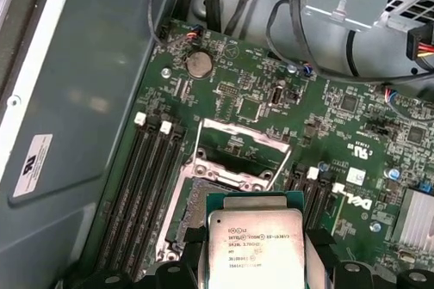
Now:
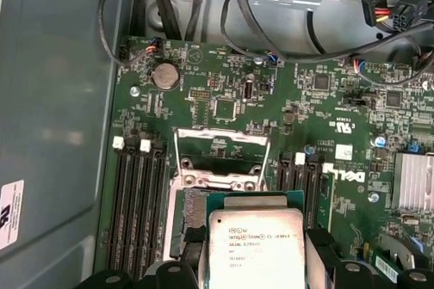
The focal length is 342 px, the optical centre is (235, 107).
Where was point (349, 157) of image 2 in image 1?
[359, 182]
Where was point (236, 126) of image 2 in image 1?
[258, 128]
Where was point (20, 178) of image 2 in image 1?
[50, 132]
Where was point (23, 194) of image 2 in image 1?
[49, 148]
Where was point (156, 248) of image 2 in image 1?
[153, 228]
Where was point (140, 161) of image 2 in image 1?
[156, 141]
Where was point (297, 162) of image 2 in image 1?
[309, 176]
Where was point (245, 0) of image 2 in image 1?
[298, 8]
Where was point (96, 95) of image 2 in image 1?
[130, 69]
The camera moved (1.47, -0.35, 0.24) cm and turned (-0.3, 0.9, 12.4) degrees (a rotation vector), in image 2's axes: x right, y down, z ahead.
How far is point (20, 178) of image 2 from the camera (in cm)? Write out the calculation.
In image 1: (50, 132)
Lens distortion: small
Without the rotation = (50, 132) rotated by (0.3, -0.9, -12.4) degrees = (53, 170)
Parallax in x = 53 − 20 = 33 px
Pixels from centre = 53 − 235 = -182 px
Depth = (focal length × move right − pixels from centre × move ahead) / parallax = (342 × 1.47 − (-182) × 0.24) / 33 = (502.74 − (-43.68)) / 33 = 546.42 / 33 = 16.6 cm
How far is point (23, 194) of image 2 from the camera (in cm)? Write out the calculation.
In image 1: (49, 148)
Lens distortion: small
Without the rotation = (49, 148) rotated by (0.3, -0.9, -12.4) degrees = (55, 186)
Parallax in x = 55 − 23 = 32 px
Pixels from centre = 55 − 235 = -180 px
Depth = (focal length × move right − pixels from centre × move ahead) / parallax = (342 × 1.47 − (-180) × 0.24) / 32 = (502.74 − (-43.2)) / 32 = 545.94 / 32 = 17.1 cm
